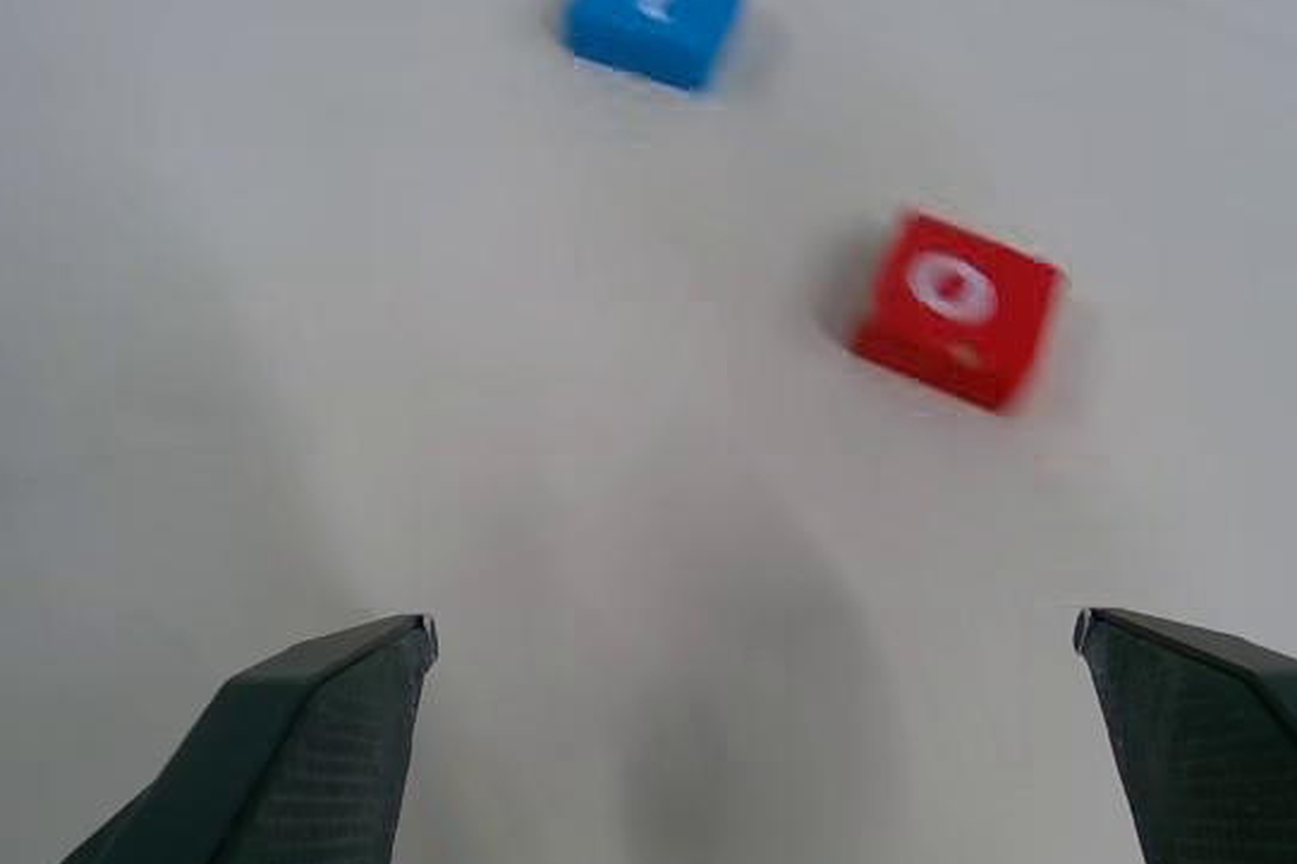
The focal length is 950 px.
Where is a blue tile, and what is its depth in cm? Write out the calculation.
Location: (661, 37)
Endpoints: (568, 43), (721, 43)
Size in the image = 721 - 568 = 153 px
Physical size ≈ 3.0 cm
Depth = focal length × physical size / size in the image = 950 × 3.0 / 153 = 18.6 cm
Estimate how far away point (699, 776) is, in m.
0.13
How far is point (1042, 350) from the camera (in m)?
0.17
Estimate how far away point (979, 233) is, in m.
0.18
